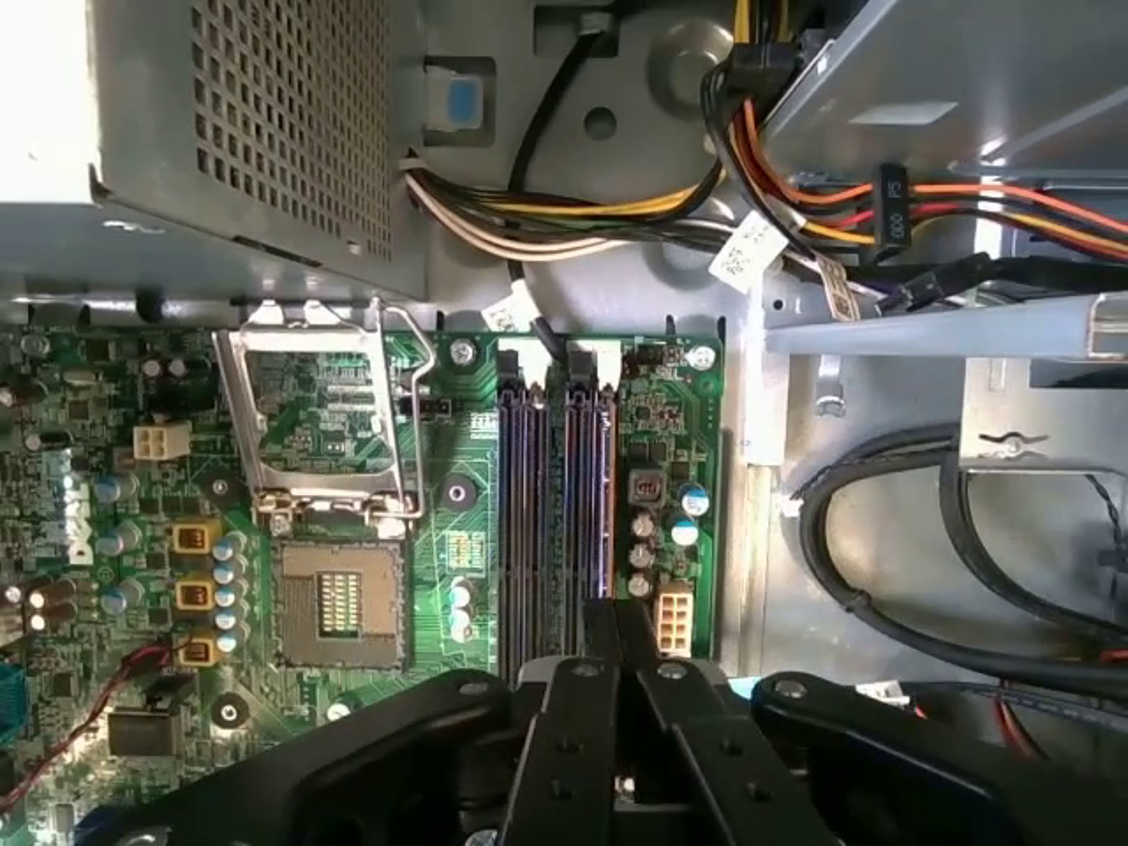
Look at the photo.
### The open processor socket width? Use a full sentence.
The open processor socket measures 1.5 inches across.

### Who is nearer to the camera, the perforated grey power supply or the open processor socket? Use a full sentence.
The nearer to the camera, of the perforated grey power supply and the open processor socket, is the perforated grey power supply.

